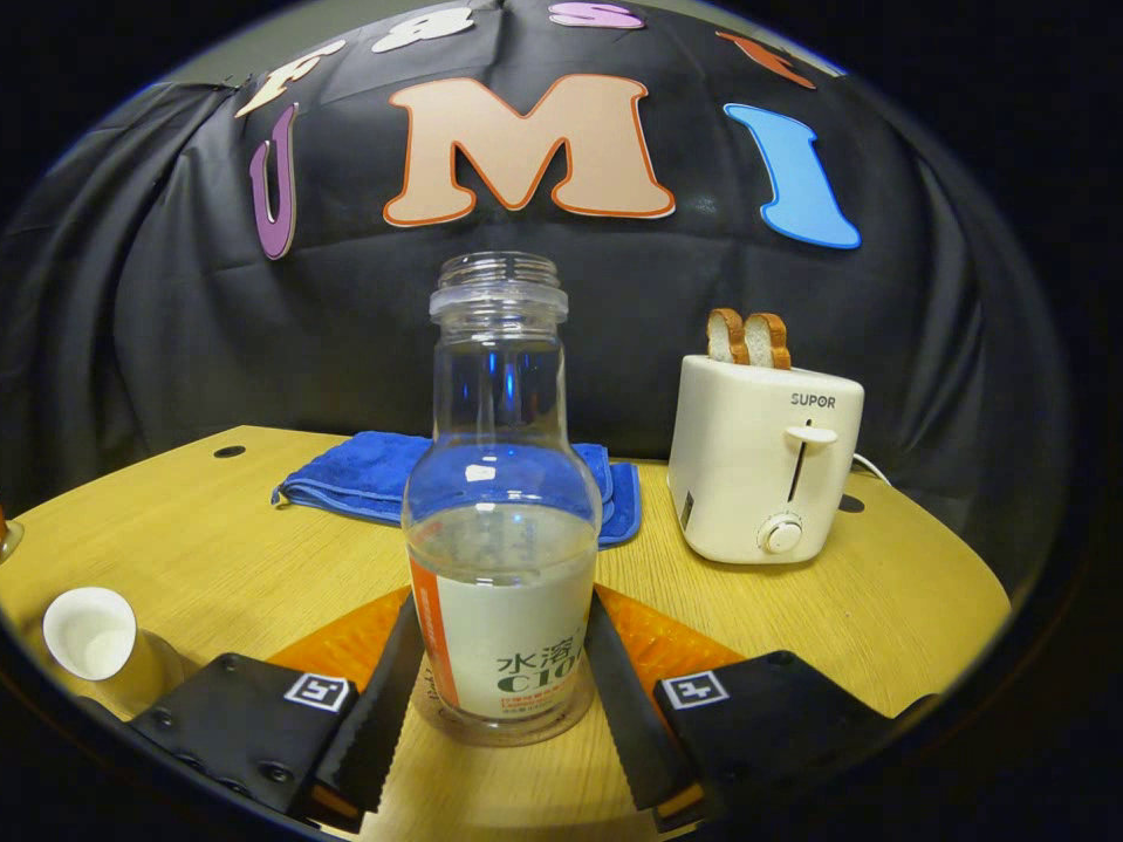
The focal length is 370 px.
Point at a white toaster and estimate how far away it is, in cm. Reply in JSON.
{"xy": [766, 418], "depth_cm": 19.9}
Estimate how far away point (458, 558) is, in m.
0.089
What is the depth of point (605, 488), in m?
0.328
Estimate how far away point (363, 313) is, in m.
0.479
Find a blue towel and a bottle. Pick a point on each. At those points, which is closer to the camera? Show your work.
Blue towel: pixel (349, 483), depth: about 35.7 cm
Bottle: pixel (500, 488), depth: about 9.3 cm
Compare the depths: 9.3 < 35.7
Closer to the camera: bottle
